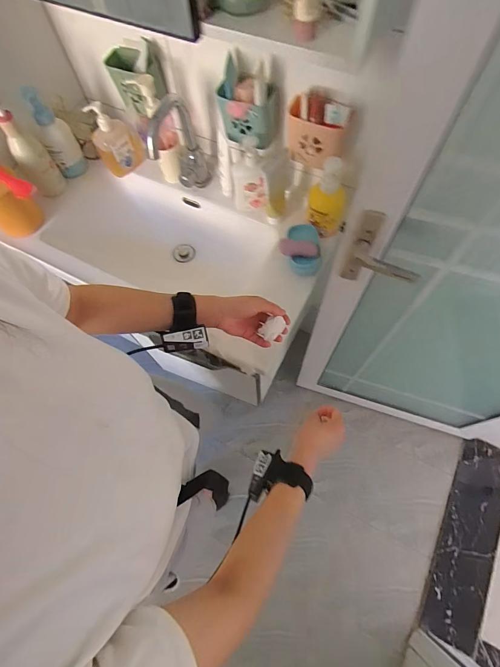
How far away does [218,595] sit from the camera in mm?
343

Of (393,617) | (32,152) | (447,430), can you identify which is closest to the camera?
(32,152)

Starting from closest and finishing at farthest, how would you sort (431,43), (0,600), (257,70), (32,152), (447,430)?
(0,600) < (431,43) < (257,70) < (32,152) < (447,430)

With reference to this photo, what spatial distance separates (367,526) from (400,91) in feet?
4.252

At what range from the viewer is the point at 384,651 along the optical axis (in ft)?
3.562

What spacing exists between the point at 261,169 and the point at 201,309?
1.282 feet

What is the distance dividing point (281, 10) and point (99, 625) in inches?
29.61

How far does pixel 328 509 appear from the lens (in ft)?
4.120

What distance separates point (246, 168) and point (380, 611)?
1.418 meters

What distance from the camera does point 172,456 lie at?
38.3 cm

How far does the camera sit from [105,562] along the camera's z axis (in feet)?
0.777

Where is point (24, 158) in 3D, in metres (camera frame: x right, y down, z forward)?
(-0.540, -0.420, 0.811)

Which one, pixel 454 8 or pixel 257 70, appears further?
pixel 257 70

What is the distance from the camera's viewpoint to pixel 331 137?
0.649m

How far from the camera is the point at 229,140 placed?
0.781 m

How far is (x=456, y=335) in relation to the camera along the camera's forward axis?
3.468 ft

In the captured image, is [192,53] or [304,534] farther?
[304,534]

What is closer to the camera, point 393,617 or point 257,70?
point 257,70

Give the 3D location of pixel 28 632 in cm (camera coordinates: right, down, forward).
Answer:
(-11.7, 15.8, 17.9)

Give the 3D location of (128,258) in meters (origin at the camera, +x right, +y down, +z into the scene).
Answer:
(-0.359, -0.221, 1.000)

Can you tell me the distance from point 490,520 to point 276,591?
81.0 cm

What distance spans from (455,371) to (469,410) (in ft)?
0.472

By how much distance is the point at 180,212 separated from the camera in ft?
3.213
